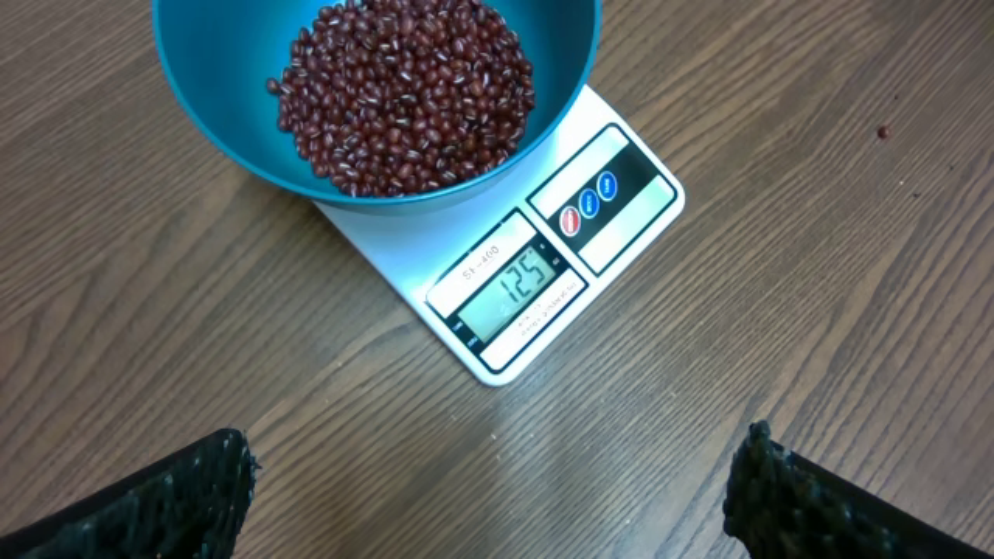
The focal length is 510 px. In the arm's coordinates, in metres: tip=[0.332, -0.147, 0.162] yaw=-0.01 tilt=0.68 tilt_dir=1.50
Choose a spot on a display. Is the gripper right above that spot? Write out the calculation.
Display: at (519, 281)
Spot straight below the gripper: (479, 418)
Offset right in the image: about 0.019 m
Offset up in the image: about 0.069 m
Image right, in the arm's axes = (cos(yaw), sin(yaw)) = (cos(-0.01), sin(-0.01)) = (1.000, -0.010)
Image up, in the arm's axes = (-sin(yaw), cos(yaw)) = (0.010, 1.000)
Move = offset right * image right + offset up * image up = 0.019 * (1.000, -0.010) + 0.069 * (0.010, 1.000) = (0.020, 0.069) m
New position = tip + move = (0.332, -0.147) + (0.020, 0.069) = (0.352, -0.078) m
Distance to move = sqrt(0.020^2 + 0.069^2) = 0.072 m
Lined up (within 0.02 m)? 0.072 >= 0.02, so no
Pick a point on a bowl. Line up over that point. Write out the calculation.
Bowl: at (222, 38)
Spot straight below the gripper: (479, 418)
Offset right in the image: about -0.114 m
Offset up in the image: about 0.160 m
Image right, in the arm's axes = (cos(yaw), sin(yaw)) = (cos(-0.01), sin(-0.01)) = (1.000, -0.010)
Image up, in the arm's axes = (-sin(yaw), cos(yaw)) = (0.010, 1.000)
Move = offset right * image right + offset up * image up = -0.114 * (1.000, -0.010) + 0.160 * (0.010, 1.000) = (-0.112, 0.161) m
New position = tip + move = (0.332, -0.147) + (-0.112, 0.161) = (0.220, 0.014) m
Distance to move = sqrt((-0.112)^2 + 0.161^2) = 0.196 m
Already lined up (within 0.02 m)? 0.196 >= 0.02, so no
